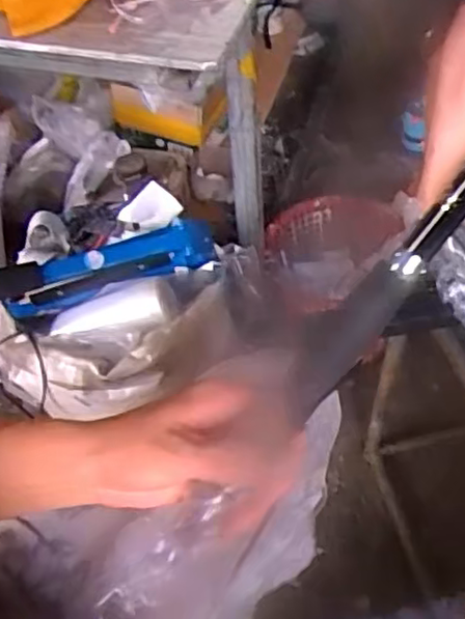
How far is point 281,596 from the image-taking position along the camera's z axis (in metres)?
1.10

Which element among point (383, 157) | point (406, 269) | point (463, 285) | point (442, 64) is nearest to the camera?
point (406, 269)

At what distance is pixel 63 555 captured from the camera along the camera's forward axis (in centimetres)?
50.8

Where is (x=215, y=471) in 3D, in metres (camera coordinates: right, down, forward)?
(-0.009, 0.085, 0.358)

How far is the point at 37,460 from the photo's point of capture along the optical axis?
39.0 cm

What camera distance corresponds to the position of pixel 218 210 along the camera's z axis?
4.752 ft

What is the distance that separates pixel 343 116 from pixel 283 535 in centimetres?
131.2

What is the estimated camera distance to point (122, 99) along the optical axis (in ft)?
4.89

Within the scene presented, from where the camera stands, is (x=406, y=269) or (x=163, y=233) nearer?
(x=406, y=269)

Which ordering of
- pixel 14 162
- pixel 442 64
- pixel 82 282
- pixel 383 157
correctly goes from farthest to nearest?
pixel 383 157 → pixel 14 162 → pixel 442 64 → pixel 82 282

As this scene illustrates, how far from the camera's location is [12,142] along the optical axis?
1.36m

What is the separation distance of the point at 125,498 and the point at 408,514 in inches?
36.14

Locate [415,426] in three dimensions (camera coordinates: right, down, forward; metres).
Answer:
(0.353, 0.226, 1.287)

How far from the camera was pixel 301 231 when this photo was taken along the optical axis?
4.351 feet

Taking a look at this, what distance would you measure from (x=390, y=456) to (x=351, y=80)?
945mm

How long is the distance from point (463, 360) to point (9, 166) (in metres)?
0.97

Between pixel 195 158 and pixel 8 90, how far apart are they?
0.40 m

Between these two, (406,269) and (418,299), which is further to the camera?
(418,299)

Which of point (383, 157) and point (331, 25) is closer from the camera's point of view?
point (383, 157)

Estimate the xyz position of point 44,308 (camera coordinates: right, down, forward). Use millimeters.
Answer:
(-260, -2, 966)

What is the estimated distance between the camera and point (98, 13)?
0.66m

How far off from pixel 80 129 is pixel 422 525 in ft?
3.31

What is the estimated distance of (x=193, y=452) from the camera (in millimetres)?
358
